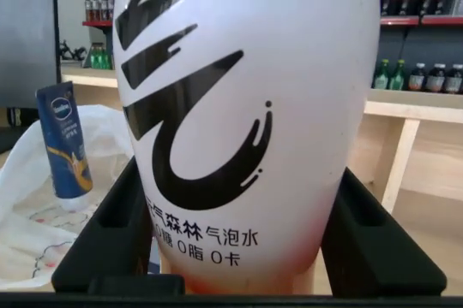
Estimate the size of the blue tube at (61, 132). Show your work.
Actual size ≈ 19.2 cm
Edge pixels: (52, 86), (77, 209)
Apparent size = √((77 - 52)² + (209 - 86)²) = 126 px
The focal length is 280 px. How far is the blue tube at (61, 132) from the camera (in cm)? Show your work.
Distance from the camera = focal length × actual size / apparent size = 280 × 19.2 / 126 = 42.7 cm
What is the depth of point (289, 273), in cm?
8.4
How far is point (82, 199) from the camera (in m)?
0.448
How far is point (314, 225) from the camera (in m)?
0.080
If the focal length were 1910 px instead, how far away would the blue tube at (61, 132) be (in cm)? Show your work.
Distance from the camera = focal length × actual size / apparent size = 1910 × 19.2 / 126 = 291.0 cm
